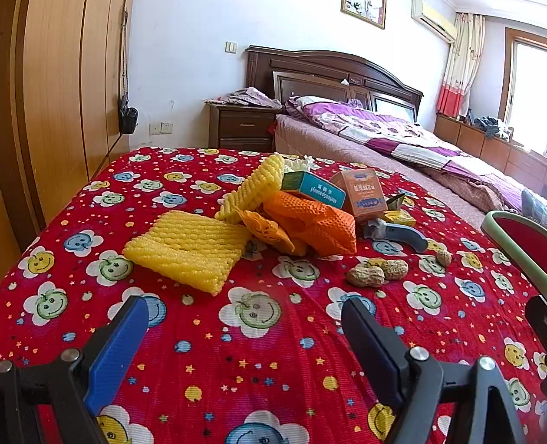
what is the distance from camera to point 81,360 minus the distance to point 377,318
-11.0 centimetres.
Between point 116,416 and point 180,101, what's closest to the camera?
Point 116,416.
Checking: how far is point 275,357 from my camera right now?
13.5 centimetres.
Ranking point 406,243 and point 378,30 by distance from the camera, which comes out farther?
Point 378,30.
